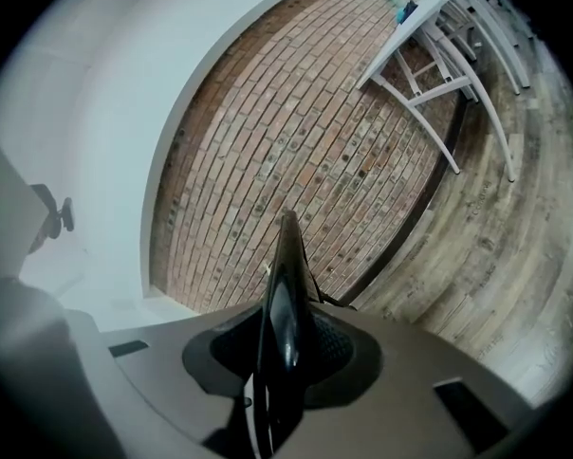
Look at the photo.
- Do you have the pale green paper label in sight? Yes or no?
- No
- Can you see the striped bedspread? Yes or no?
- No
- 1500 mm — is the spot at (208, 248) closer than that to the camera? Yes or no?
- Yes
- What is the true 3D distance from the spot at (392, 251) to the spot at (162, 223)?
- 1411 mm
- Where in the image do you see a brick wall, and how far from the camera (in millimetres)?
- (301, 147), 592 mm
